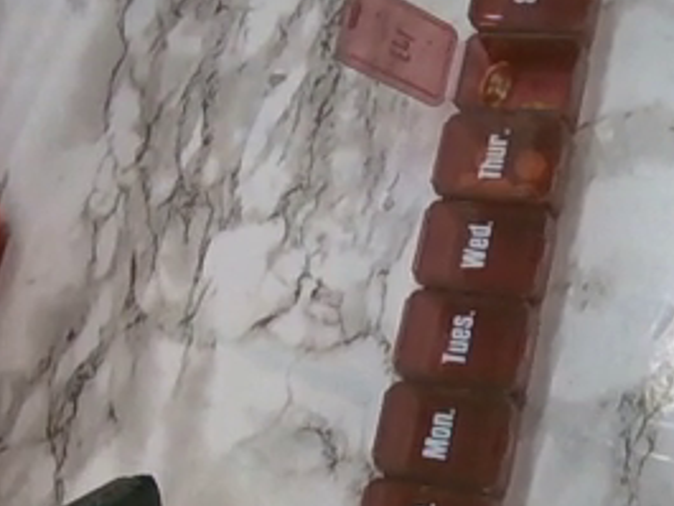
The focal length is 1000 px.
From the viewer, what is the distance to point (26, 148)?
1.359ft

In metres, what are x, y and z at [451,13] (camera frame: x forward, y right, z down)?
(0.354, 0.041, -0.082)

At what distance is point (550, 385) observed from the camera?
293mm

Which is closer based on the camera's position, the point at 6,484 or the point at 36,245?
the point at 6,484

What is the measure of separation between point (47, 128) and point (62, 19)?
0.158 feet

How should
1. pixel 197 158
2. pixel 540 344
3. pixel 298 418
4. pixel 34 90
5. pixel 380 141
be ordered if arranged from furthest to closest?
1. pixel 34 90
2. pixel 197 158
3. pixel 380 141
4. pixel 298 418
5. pixel 540 344

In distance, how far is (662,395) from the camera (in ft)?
0.913

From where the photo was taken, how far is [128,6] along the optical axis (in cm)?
41.8

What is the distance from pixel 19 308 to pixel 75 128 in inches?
2.87

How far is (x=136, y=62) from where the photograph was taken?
0.406 metres

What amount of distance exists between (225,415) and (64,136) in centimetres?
13.8

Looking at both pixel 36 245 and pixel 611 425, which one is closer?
pixel 611 425

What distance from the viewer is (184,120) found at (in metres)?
0.387

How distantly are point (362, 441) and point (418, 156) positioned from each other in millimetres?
97

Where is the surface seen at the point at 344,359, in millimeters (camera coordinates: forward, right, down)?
(325, 3, 35)

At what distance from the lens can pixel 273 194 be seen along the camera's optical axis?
359 millimetres

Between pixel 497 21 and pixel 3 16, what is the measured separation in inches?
8.88

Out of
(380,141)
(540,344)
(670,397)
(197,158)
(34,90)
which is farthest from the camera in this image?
(34,90)

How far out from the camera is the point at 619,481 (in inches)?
10.83

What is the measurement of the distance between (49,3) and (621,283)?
0.878 ft

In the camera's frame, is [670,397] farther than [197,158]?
No

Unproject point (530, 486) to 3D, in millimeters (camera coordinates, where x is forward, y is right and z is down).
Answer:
(285, 57, 69)

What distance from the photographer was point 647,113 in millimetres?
311
